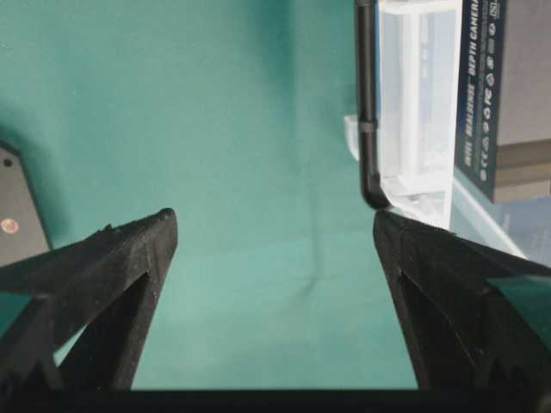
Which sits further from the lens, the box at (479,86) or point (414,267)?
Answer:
box at (479,86)
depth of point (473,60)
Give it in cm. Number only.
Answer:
27.2
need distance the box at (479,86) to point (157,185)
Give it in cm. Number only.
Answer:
21.8
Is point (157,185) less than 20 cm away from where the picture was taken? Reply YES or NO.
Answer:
NO
